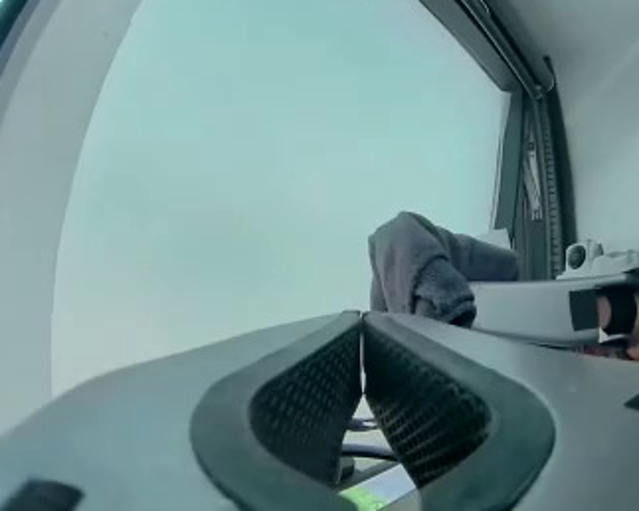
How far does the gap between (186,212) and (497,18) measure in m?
0.533

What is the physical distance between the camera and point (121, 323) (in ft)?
0.853

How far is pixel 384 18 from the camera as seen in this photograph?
0.334m

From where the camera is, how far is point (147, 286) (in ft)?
0.876

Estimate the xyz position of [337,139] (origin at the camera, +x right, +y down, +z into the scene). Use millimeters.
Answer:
(20, -138, 341)

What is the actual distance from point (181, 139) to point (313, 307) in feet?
0.762

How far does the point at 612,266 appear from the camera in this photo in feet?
0.448

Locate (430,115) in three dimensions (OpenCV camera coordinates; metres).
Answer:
(0.175, -0.215, 0.414)

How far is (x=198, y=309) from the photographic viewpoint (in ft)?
0.970

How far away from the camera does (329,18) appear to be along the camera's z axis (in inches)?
11.64

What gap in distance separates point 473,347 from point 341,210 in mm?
292

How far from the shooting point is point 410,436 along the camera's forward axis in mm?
94

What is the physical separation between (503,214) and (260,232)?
0.479 meters

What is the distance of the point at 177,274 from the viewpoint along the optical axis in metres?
0.279

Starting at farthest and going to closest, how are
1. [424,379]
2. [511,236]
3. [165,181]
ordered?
[511,236] > [165,181] > [424,379]

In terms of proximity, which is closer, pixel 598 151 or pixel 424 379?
pixel 424 379

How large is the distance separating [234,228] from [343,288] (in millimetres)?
155

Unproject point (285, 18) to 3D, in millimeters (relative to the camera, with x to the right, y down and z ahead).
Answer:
(-46, -264, 271)

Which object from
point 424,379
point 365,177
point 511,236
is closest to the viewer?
point 424,379

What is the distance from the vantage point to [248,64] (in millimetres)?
267

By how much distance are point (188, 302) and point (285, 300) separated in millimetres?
103

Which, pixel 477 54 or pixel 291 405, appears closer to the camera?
pixel 291 405

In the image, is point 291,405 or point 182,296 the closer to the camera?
point 291,405
